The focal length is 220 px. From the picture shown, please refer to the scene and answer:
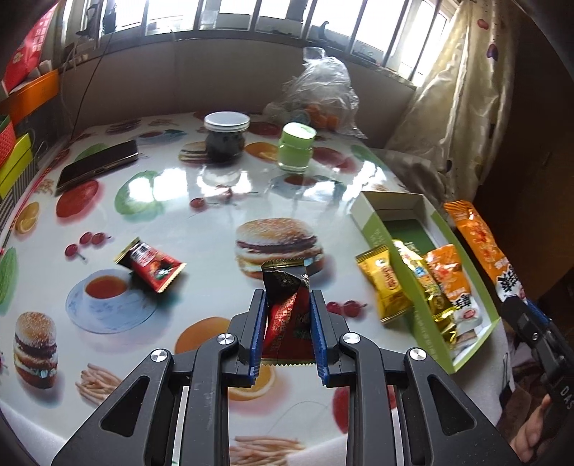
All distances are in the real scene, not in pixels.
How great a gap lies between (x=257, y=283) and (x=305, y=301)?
98 millimetres

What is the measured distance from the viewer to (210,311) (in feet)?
0.563

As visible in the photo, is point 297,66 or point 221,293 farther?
point 297,66

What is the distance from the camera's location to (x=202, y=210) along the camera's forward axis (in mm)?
241

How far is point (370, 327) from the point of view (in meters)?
0.191

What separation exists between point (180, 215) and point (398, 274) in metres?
0.249

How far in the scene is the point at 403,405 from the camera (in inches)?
2.08

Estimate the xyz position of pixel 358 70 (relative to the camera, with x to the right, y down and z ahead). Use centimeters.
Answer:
(21.6, -50.4, 48.1)

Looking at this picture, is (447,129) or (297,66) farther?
(447,129)

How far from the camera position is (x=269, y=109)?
1.412 feet

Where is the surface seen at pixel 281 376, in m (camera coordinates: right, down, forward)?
(-0.003, 0.106, 0.150)

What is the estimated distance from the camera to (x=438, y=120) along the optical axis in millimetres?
541

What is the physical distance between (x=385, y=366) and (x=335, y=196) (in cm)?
27.4

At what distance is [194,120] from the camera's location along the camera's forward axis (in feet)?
1.317

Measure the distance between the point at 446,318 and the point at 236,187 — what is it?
30.0cm

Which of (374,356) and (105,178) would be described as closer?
(374,356)

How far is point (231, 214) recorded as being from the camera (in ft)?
0.809

